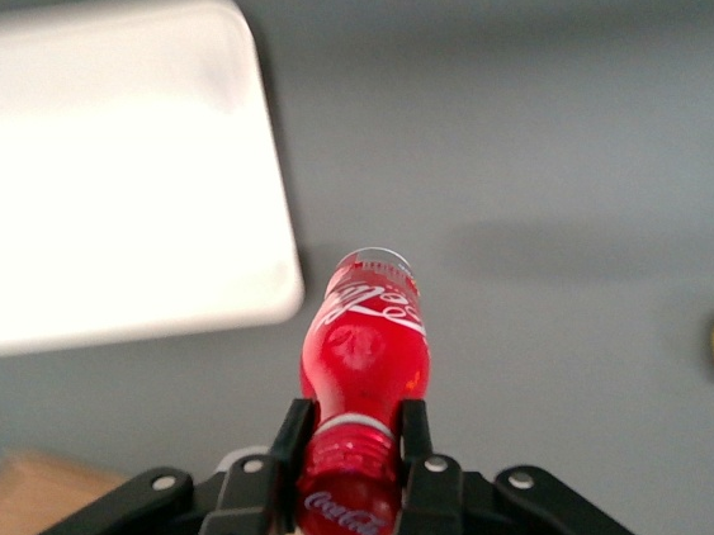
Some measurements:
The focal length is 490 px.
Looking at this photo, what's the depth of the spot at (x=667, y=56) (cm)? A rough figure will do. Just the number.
36
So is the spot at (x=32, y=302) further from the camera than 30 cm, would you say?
Yes.
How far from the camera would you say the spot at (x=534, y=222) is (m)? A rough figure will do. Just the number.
0.41
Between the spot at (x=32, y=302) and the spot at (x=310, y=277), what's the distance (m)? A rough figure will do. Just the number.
0.26
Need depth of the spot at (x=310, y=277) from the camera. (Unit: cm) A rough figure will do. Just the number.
44
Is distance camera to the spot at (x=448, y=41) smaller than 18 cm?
No.
